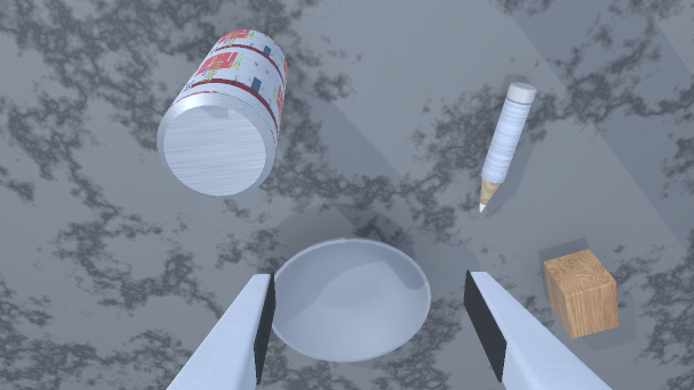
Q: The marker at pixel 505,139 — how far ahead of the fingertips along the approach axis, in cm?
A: 21
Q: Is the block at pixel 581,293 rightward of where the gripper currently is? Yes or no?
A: Yes.
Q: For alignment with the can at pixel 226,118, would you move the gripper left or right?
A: left
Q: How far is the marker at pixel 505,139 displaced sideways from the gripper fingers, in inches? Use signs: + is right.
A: 4
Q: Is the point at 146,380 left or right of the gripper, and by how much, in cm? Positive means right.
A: -20
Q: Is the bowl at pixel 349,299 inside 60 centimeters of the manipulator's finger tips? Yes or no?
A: Yes.
